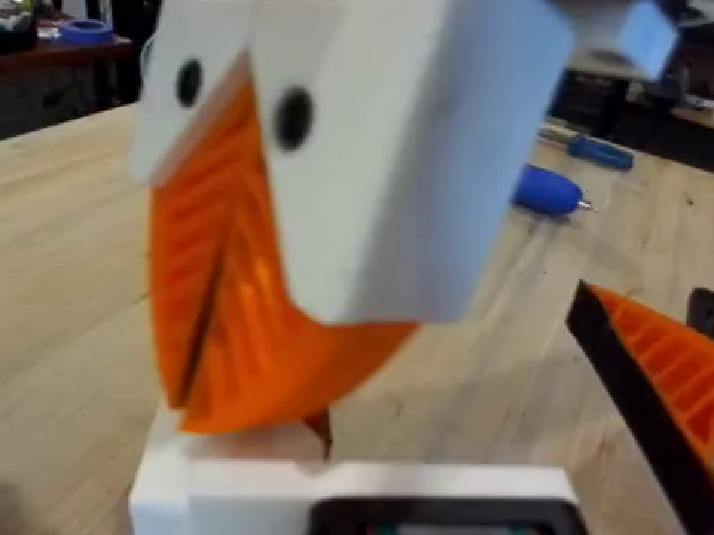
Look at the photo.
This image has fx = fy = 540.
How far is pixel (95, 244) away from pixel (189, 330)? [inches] 14 inches
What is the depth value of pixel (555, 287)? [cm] 52 centimeters
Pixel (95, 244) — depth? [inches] 18 inches
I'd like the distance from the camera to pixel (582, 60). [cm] 12 centimeters
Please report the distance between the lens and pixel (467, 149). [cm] 10 centimeters
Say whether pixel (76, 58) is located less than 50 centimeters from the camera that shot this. nope
